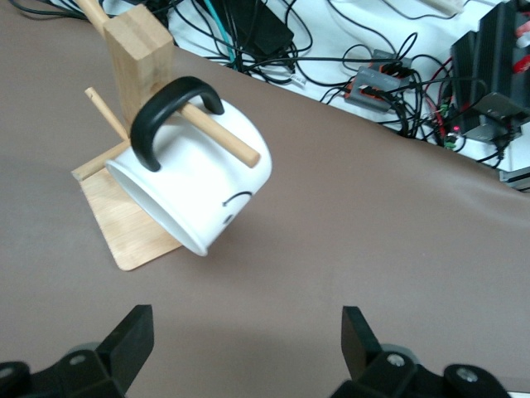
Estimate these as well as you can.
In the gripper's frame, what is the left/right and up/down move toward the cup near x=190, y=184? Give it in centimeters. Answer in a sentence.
Shift it 3.9 centimetres left and 7.0 centimetres up.

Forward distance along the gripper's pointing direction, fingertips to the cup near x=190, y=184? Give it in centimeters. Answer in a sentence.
I'd say 4.7 centimetres.

